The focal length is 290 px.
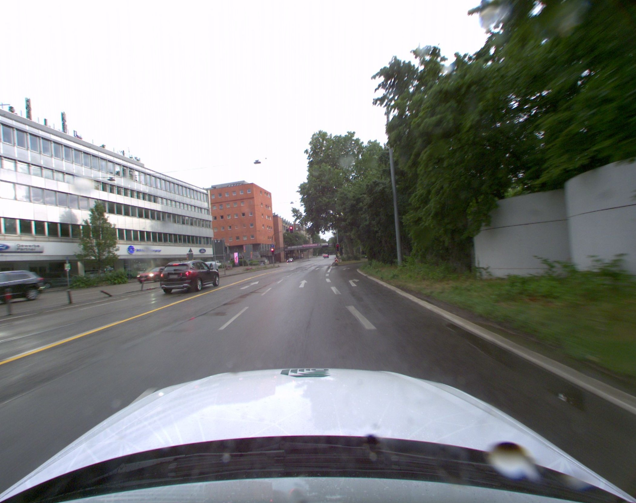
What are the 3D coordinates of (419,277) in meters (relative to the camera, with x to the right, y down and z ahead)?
(4.97, 1.29, 14.77)

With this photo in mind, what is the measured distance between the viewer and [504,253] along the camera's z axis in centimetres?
1120

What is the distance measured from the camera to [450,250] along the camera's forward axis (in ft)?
58.4

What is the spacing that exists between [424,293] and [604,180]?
533 cm

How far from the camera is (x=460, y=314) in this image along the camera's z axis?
24.1 ft

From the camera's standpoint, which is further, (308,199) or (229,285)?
(308,199)

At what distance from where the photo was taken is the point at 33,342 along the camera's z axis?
5.65m

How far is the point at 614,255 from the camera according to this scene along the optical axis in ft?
23.4

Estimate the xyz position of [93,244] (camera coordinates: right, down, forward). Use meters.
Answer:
(-24.68, -0.76, 30.83)

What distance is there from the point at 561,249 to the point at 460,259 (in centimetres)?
746

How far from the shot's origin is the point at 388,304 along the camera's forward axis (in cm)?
921

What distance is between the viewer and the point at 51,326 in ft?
23.8

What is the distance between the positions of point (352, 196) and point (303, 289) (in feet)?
57.9

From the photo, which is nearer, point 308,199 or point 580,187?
point 580,187

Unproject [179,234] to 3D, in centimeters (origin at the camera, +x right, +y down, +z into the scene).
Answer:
(-2481, -296, 5100)

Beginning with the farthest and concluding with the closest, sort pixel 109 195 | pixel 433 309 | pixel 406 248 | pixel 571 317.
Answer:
pixel 109 195 > pixel 406 248 > pixel 433 309 > pixel 571 317

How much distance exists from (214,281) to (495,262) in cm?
1439

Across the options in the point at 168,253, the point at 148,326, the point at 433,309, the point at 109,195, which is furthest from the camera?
the point at 168,253

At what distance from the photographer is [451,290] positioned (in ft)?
31.2

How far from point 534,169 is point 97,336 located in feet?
43.2

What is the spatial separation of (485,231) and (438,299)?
4726 mm

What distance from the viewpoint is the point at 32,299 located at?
15.4 metres

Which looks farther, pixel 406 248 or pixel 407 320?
pixel 406 248
